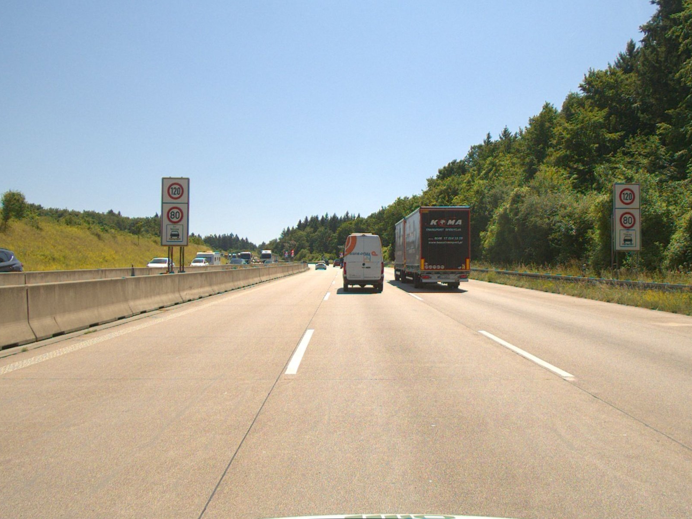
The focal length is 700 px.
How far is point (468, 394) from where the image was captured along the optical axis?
8088 millimetres

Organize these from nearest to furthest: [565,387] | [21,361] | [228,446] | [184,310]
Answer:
[228,446] → [565,387] → [21,361] → [184,310]

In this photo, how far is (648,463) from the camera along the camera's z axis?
17.5 feet

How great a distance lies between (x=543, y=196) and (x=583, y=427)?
151ft

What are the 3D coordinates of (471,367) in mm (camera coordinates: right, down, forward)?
(1810, 1491, 10069)

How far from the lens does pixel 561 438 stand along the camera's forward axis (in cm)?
607

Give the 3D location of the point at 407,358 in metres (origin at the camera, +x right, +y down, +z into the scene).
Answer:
(0.98, 1.49, 11.03)

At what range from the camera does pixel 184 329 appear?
15.7 m

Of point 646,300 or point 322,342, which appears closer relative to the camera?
point 322,342

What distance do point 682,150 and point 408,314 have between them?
4374cm

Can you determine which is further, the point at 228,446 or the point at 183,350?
the point at 183,350

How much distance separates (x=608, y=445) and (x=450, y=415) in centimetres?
161

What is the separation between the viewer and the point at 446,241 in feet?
112

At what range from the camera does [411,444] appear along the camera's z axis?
19.2 feet

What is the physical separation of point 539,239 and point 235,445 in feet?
160

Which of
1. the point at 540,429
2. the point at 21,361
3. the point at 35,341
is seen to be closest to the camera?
the point at 540,429

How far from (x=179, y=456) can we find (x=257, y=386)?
9.60ft

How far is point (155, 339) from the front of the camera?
13780mm

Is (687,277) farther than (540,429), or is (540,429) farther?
(687,277)

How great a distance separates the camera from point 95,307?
16.7 m

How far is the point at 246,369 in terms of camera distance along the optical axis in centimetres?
991

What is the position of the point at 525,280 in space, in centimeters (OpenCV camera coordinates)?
(1023, 111, 3963)

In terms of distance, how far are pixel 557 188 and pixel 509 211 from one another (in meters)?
4.52
